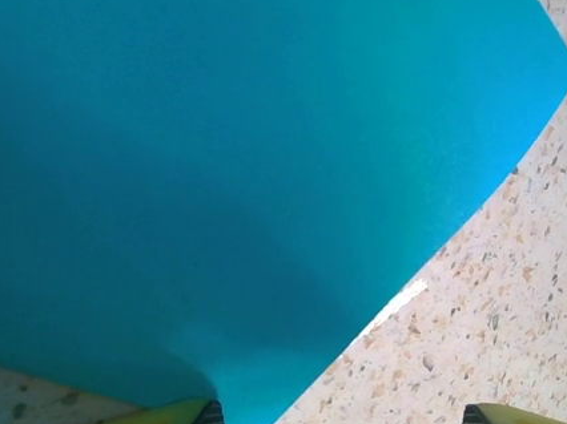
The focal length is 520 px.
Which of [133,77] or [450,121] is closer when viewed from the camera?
[133,77]

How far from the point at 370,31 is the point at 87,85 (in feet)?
0.154

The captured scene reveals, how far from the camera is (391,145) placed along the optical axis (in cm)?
9.9

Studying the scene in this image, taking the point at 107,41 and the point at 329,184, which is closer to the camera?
the point at 107,41

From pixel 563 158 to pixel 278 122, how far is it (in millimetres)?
91

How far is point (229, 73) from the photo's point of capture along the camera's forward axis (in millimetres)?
78

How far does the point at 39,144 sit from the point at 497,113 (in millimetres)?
91

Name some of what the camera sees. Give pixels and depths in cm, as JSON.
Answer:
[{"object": "paper", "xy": [204, 144], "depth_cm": 7.8}]

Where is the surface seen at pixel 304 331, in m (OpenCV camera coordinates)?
(0.004, 0.023, 0.100)

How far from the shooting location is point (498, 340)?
14.2 cm

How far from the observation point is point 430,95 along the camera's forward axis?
0.100 metres

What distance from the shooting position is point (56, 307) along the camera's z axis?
74 millimetres

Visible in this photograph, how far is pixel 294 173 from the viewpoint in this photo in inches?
3.48

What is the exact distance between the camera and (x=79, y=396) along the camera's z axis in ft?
0.259

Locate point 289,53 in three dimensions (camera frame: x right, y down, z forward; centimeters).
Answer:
(0.1, -2.5, 8.2)

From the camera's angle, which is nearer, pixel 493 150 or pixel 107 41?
pixel 107 41

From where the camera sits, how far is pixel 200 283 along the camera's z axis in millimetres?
85

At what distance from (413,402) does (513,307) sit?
0.041m
